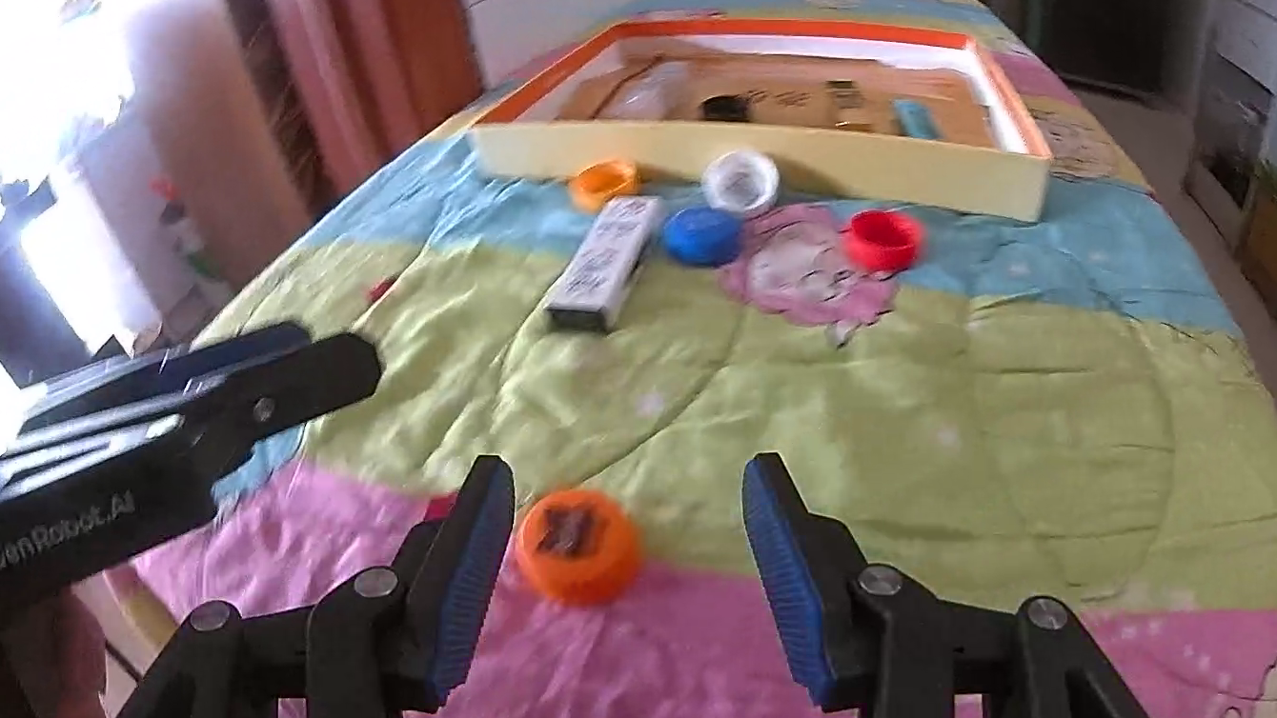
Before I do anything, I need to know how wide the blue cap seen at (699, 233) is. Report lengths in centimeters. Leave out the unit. 3.2
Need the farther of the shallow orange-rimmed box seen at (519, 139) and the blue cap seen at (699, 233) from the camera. shallow orange-rimmed box
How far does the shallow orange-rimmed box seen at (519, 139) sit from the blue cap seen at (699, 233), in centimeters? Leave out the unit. 12.8
